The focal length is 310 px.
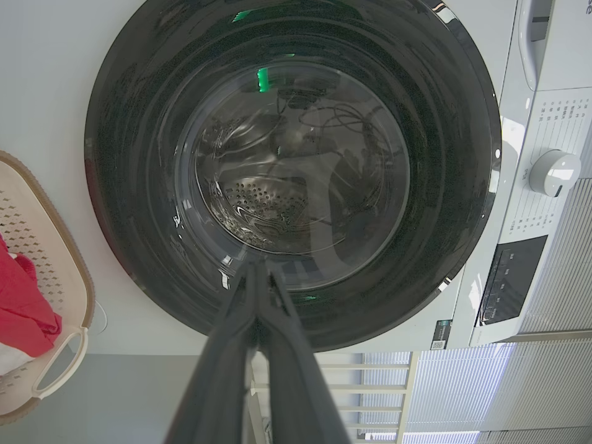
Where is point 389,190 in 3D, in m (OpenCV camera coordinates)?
(0.109, -0.037, 0.368)

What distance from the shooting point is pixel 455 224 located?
1.136 ft

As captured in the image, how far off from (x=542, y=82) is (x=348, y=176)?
20.5cm

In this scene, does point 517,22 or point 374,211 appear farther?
point 374,211

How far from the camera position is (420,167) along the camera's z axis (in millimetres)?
339

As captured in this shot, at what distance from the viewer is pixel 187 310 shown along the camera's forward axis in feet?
1.260

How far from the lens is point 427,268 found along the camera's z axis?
0.375 meters

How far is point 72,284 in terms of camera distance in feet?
1.303

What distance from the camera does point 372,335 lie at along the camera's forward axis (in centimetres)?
41.6

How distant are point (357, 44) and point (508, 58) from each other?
143 mm

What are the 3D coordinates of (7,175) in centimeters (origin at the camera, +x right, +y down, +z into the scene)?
(-32.3, -5.2, 30.0)

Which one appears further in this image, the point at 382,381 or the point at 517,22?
the point at 382,381

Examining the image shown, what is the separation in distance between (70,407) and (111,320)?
227 mm

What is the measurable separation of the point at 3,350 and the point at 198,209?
0.820 feet

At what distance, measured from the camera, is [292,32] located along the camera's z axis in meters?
0.273

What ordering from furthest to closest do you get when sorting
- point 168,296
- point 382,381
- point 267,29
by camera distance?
point 382,381
point 168,296
point 267,29

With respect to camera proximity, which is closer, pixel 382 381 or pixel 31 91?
pixel 31 91

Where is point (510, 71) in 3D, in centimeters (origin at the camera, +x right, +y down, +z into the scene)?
(20.3, -14.4, 29.7)

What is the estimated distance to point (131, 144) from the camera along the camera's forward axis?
0.986 feet

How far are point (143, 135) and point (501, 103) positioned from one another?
36.4 centimetres

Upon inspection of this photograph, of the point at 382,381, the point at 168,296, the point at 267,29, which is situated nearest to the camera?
the point at 267,29

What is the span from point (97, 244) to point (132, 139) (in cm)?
17.8

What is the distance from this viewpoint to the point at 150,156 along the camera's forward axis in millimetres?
316
